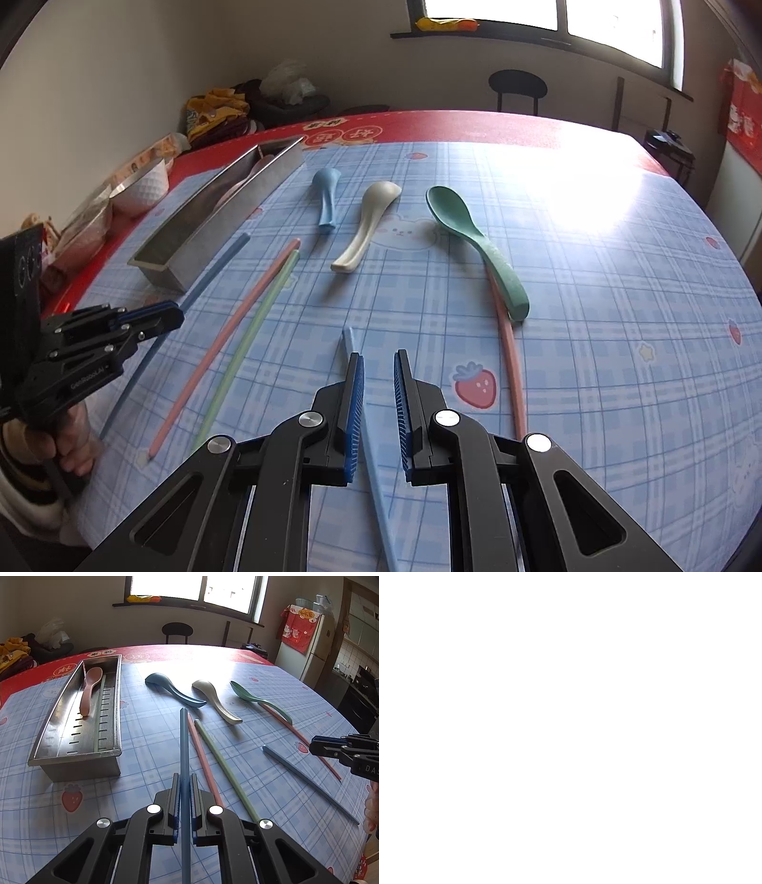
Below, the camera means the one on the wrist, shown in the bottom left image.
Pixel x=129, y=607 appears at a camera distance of 89.6 cm.
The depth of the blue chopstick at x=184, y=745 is 15.6 cm.
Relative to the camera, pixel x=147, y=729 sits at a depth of 20.6 cm.
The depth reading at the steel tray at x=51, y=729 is 14.2 cm.
